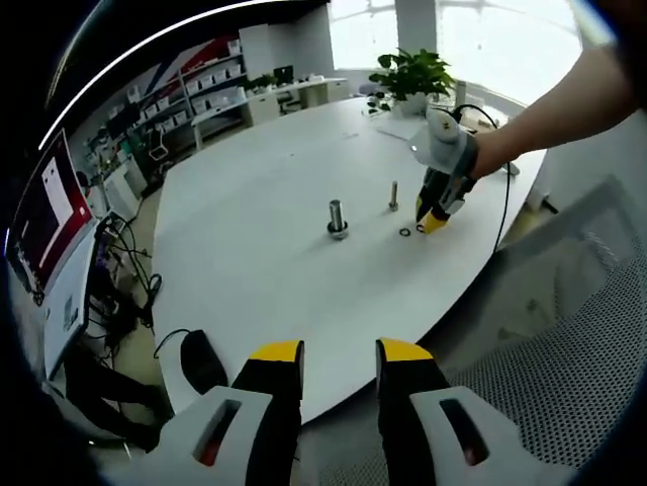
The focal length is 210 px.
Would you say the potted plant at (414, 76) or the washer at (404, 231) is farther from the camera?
potted plant

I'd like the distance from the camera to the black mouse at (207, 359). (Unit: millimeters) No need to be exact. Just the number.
226

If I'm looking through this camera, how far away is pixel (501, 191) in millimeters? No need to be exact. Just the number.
419

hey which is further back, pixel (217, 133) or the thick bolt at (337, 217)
pixel (217, 133)

